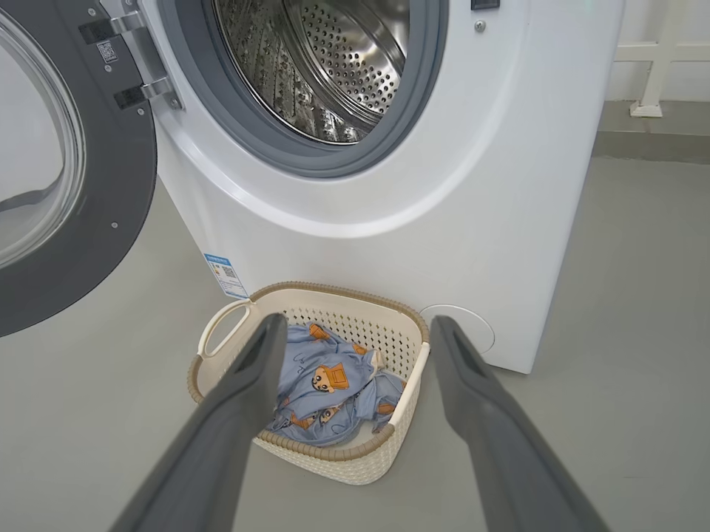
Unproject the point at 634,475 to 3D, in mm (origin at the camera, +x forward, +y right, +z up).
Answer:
(395, 307, -230)

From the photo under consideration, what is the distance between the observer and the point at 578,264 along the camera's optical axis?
0.65 m

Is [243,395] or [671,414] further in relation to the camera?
[671,414]

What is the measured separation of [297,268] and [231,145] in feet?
0.64

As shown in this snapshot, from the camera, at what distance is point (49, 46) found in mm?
335

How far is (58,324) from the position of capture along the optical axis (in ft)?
2.51

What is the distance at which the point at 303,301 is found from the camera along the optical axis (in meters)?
0.55

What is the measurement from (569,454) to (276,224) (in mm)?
461

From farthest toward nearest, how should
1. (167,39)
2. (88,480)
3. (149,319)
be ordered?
(149,319) > (88,480) > (167,39)

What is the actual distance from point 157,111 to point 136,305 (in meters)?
0.47

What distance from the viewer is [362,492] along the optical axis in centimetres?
43.0

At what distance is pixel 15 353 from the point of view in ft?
2.36

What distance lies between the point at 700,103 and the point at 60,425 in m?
1.56

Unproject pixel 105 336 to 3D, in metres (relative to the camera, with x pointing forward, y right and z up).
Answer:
(0.711, -0.502, -0.142)

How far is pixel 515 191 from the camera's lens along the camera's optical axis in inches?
12.95

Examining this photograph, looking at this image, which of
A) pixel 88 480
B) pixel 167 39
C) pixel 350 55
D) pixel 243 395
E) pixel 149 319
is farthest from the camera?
pixel 149 319

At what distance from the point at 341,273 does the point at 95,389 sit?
49.1 cm

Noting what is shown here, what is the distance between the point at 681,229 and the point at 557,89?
623 millimetres

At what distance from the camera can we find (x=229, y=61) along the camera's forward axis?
45.4 centimetres

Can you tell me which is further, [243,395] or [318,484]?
[318,484]

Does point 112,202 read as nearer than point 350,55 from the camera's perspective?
Yes

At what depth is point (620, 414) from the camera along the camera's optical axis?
0.45 meters

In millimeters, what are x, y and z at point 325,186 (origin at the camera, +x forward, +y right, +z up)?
(450, -38, 98)
